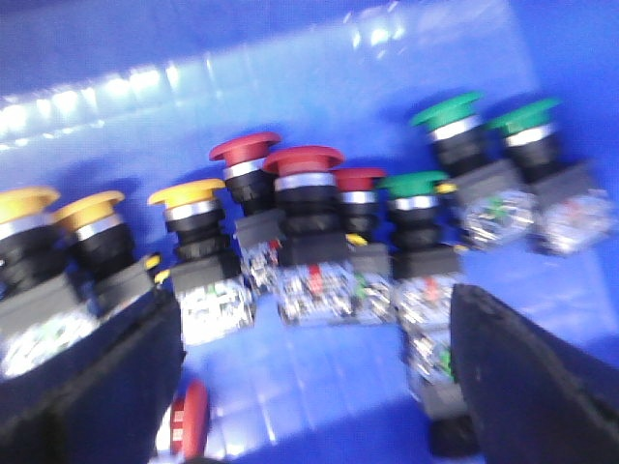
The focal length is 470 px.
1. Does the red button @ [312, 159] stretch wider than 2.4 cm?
no
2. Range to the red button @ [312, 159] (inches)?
8.3 in
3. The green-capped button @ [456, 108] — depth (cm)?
23.7 cm
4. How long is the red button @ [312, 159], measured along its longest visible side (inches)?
1.4 in
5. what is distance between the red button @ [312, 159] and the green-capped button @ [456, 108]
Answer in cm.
8.1 cm
